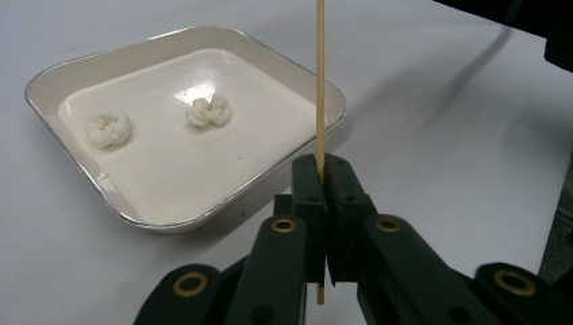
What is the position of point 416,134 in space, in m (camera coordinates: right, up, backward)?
(0.092, 0.020, -0.206)

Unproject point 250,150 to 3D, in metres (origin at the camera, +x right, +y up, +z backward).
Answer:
(-0.021, 0.007, -0.174)

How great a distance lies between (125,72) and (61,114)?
0.052 m

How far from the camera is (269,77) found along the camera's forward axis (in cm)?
22.9

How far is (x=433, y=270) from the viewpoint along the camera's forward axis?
5.3 cm

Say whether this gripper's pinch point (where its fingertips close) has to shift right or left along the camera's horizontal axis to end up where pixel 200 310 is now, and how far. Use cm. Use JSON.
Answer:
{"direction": "left", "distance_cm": 2.4}

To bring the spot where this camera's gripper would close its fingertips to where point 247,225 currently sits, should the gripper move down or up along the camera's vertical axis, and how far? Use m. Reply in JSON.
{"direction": "down", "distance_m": 0.023}

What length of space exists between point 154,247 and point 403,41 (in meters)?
0.304

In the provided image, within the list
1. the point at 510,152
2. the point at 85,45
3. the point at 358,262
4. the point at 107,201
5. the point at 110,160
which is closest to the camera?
the point at 358,262

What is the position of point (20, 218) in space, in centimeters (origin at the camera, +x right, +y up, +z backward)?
(-12.2, -2.6, -13.3)

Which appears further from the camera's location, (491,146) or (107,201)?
(491,146)

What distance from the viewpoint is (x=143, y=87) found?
0.203 m

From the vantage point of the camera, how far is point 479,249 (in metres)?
0.149

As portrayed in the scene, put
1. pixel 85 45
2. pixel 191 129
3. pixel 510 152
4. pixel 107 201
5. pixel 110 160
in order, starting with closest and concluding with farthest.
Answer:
pixel 107 201 < pixel 110 160 < pixel 191 129 < pixel 510 152 < pixel 85 45

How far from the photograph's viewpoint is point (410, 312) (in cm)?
4.8

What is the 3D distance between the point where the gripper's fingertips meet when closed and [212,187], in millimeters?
63

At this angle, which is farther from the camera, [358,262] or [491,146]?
[491,146]

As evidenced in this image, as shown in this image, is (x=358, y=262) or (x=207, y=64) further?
(x=207, y=64)

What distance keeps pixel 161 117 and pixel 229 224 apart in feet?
0.290

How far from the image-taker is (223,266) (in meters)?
0.129

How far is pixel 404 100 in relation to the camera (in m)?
0.233

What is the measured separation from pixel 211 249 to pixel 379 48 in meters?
0.254

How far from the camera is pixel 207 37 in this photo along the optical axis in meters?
0.243

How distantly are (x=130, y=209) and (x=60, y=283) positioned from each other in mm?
38

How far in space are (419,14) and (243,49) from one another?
26.2 centimetres

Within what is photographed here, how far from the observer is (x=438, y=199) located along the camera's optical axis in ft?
0.551

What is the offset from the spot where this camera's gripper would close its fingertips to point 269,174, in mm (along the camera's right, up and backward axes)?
(-18, 2, -33)
